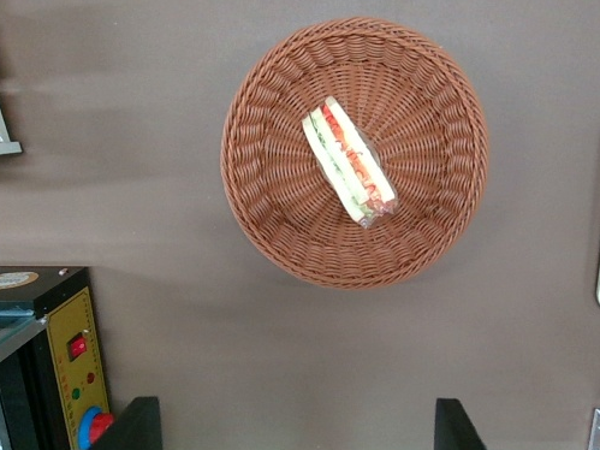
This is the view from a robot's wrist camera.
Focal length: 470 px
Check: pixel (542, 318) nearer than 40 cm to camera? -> no
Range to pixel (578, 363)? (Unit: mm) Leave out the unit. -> 604
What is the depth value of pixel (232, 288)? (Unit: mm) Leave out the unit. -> 619
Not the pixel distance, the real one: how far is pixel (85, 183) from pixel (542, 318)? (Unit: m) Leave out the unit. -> 0.615
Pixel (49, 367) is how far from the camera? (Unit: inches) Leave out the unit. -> 21.0
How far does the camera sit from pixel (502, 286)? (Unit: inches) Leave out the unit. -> 23.1
